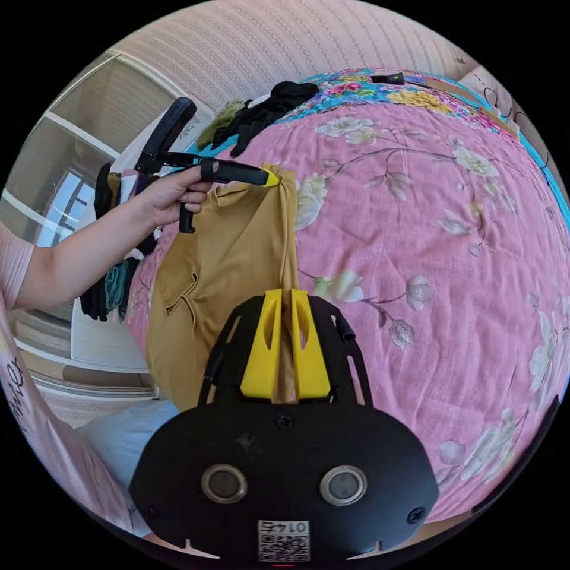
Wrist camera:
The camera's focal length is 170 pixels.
Prompt: Estimate the camera's range to the bed at x=427, y=237. Give it in m. Format: JSON
Response: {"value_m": 0.144}

Prompt: What's the distance to pixel x=167, y=294 from the camera position (m)? Format: JSON
Response: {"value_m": 0.359}

Prompt: Tell me the distance from the viewpoint to pixel x=252, y=408. Give it in m. Format: JSON
Response: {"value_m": 0.048}

